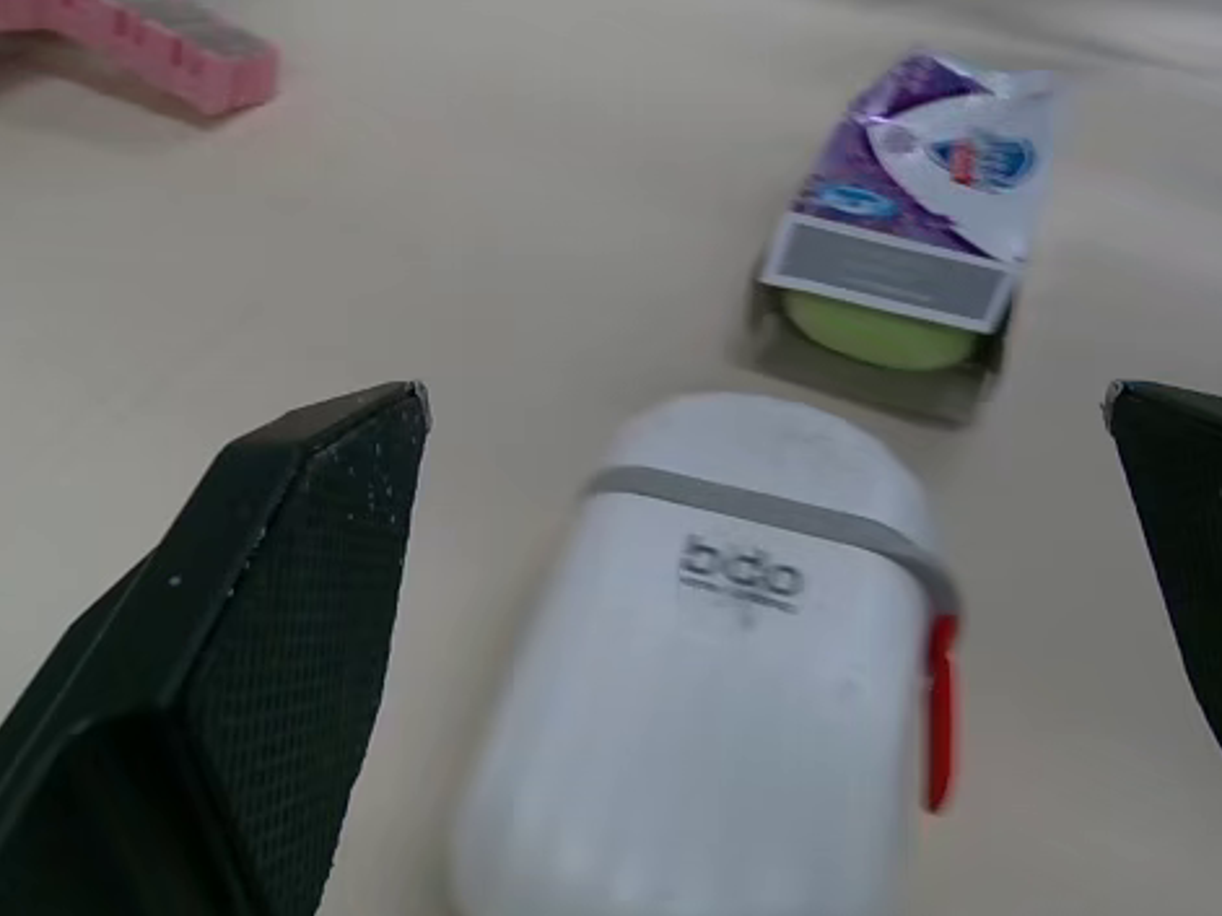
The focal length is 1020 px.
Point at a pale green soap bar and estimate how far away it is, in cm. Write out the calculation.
Pixel: (886, 325)
Opposite edges: (787, 317), (969, 359)
Apparent span = √((969 - 787)² + (359 - 317)²) = 187 px
Physical span ≈ 4.6 cm
Distance = focal length × physical span / apparent span = 1020 × 4.6 / 187 = 25.1 cm
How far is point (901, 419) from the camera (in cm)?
25.1
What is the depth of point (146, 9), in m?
0.343
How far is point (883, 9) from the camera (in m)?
0.423
